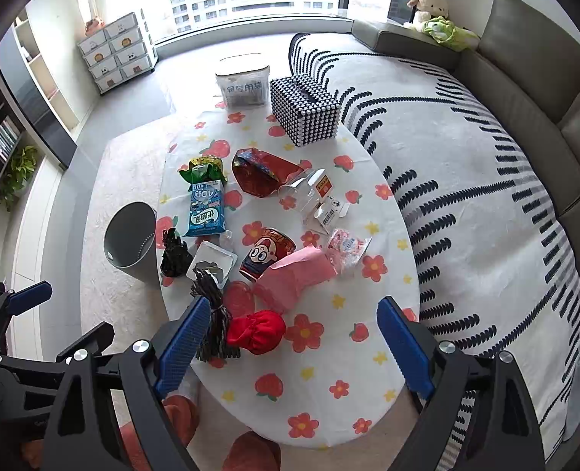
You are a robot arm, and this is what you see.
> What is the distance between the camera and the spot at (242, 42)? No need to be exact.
1.83 m
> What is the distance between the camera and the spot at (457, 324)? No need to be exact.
0.40 m
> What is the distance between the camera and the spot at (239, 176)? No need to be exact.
0.45 m
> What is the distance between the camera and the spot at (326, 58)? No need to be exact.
0.76 m
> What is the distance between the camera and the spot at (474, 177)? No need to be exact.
0.48 m
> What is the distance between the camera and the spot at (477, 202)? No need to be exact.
0.45 m
